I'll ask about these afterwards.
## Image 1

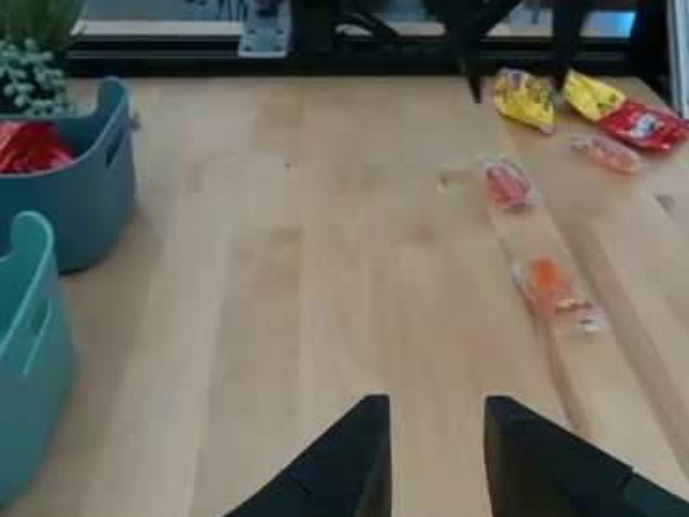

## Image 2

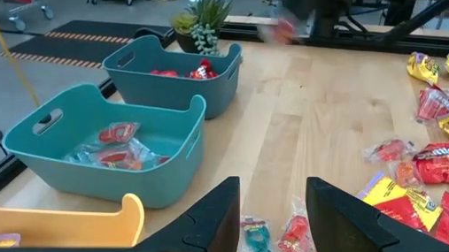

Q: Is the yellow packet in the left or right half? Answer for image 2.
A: right
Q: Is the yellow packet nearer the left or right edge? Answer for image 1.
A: right
